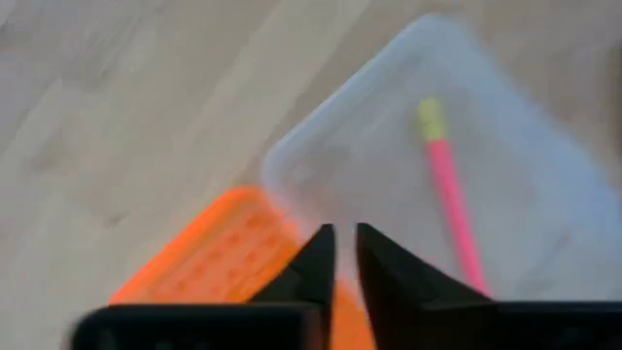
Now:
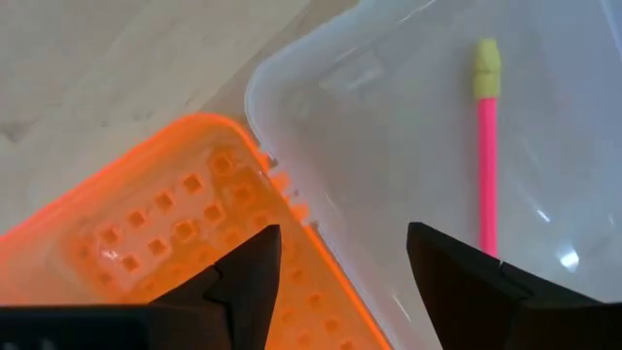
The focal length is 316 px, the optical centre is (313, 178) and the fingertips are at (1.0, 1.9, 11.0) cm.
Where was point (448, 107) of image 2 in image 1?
[407, 153]
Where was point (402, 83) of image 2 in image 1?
[372, 142]
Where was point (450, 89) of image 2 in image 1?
[406, 141]
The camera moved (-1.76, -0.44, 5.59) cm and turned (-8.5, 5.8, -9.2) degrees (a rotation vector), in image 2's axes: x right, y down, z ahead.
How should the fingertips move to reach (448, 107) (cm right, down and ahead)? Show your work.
Same point in image 1: (407, 153)
Lens distortion: small
With the camera's turn undone = (407, 153) rotated by (8.5, -5.8, 9.2) degrees = (381, 119)
Parallax in x = 381 - 448 = -67 px
Pixels from centre = 381 - 313 = 68 px
Depth = (focal length * move right - pixels from centre * move ahead) / parallax = (316 * (-1.76) - 68 * 5.59) / (-67) = (-556.16 - 380.12) / (-67) = -936.28 / (-67) = 14.0 cm
Right of the camera = (x - centre x) * depth / focal length = (448 - 313) * 14.0 / 316 = 6.0 cm
Down from the camera = (y - centre y) * depth / focal length = (107 - 178) * 14.0 / 316 = -3.1 cm
Offset = (right, down, depth) - fingertips = (6.0, -3.1, 14.0) - (1.0, 1.9, 11.0) = (5.0, -5.0, 3.0) cm
Would closing now pinch that exact spot? no
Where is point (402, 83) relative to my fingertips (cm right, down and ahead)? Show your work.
Same point in image 1: (372, 142)
Lens distortion: small
With the camera's turn undone = (372, 142) rotated by (8.5, -5.8, 9.2) degrees = (349, 102)
Parallax in x = 349 - 402 = -53 px
Pixels from centre = 349 - 313 = 36 px
Depth = (focal length * move right - pixels from centre * move ahead) / parallax = (316 * (-1.76) - 36 * 5.59) / (-53) = (-556.16 - 201.24) / (-53) = -757.4 / (-53) = 14.3 cm
Right of the camera = (x - centre x) * depth / focal length = (402 - 313) * 14.3 / 316 = 4.0 cm
Down from the camera = (y - centre y) * depth / focal length = (83 - 178) * 14.3 / 316 = -4.3 cm
Offset = (right, down, depth) - fingertips = (4.0, -4.3, 14.3) - (1.0, 1.9, 11.0) = (3.0, -6.2, 3.3) cm
Would closing now pinch that exact spot? no
